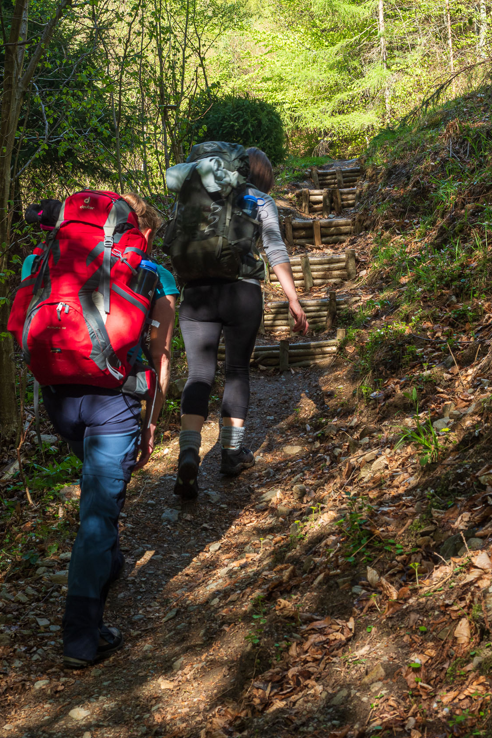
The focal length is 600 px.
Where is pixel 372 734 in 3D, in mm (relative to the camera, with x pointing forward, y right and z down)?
(1736, 362, 1047)

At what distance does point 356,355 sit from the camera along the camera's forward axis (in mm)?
5711

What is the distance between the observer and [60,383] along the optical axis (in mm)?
2465

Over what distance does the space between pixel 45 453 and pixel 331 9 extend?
2296 centimetres

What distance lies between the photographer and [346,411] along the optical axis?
4807 mm

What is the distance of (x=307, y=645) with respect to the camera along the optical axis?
2.29m

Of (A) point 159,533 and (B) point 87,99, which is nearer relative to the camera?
(A) point 159,533

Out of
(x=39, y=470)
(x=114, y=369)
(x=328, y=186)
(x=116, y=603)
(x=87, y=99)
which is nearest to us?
(x=114, y=369)

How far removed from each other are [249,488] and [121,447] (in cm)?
183

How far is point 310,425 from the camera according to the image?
5.08 m

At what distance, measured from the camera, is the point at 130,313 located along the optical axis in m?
2.49

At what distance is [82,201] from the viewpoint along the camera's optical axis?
8.33 feet

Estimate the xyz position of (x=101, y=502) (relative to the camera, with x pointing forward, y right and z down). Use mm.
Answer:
(2537, -603, 558)

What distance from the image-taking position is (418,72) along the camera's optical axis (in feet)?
62.8

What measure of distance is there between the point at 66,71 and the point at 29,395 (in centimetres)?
559

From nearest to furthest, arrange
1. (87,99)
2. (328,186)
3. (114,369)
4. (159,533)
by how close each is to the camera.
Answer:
(114,369) → (159,533) → (87,99) → (328,186)

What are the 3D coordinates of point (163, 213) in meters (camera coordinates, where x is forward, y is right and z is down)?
(7.66, -1.05, -2.00)

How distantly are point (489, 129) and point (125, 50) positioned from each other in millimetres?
4665

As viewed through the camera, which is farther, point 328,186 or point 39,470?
point 328,186

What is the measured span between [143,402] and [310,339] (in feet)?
7.36

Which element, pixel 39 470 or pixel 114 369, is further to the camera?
pixel 39 470

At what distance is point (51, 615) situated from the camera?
3095 mm

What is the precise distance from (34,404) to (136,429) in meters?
2.65
